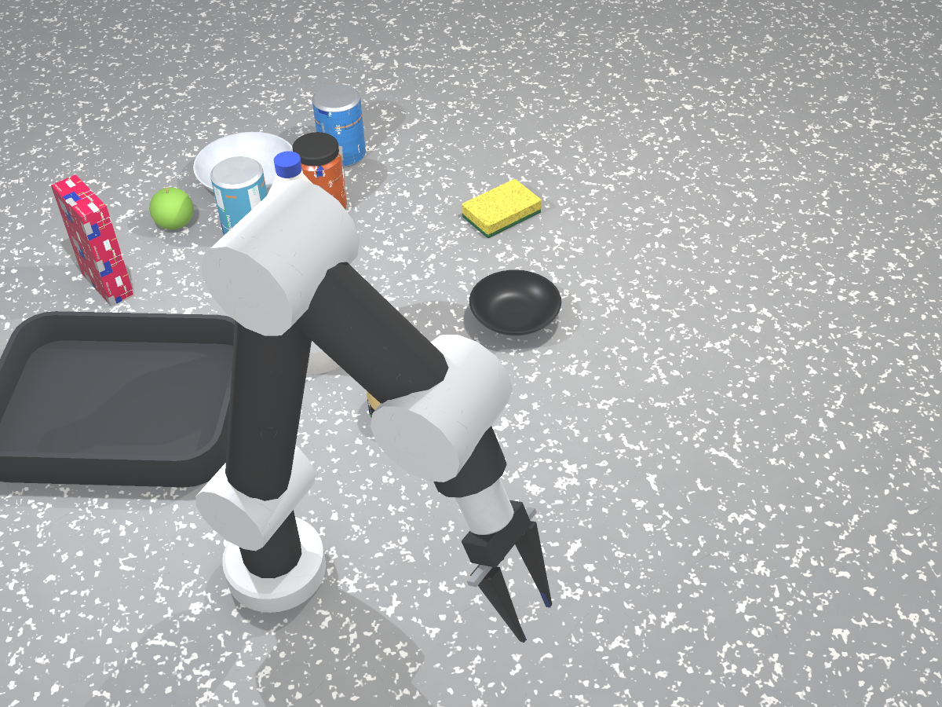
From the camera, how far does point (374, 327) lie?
0.875 metres

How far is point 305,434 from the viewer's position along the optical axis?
1403mm

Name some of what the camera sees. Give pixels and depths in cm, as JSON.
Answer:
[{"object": "box", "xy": [93, 239], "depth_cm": 148.5}, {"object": "bowl", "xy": [515, 302], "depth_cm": 155.6}]

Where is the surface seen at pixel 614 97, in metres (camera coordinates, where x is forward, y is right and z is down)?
(1.911, 0.243, -0.434)

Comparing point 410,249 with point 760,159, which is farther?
point 760,159

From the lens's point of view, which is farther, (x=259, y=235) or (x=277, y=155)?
(x=277, y=155)

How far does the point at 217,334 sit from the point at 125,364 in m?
0.127

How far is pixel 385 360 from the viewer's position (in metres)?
0.882

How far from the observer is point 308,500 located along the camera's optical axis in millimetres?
1331

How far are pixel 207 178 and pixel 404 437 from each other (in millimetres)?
965

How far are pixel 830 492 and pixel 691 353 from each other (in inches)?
10.46

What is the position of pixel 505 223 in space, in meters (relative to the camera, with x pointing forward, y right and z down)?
(1.661, 0.050, -0.191)

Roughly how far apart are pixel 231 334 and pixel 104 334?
0.175 m

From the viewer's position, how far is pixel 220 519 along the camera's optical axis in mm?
1136

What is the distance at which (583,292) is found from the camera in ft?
5.167

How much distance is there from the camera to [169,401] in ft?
4.726

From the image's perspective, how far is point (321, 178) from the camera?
1.631m

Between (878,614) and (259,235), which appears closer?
(259,235)
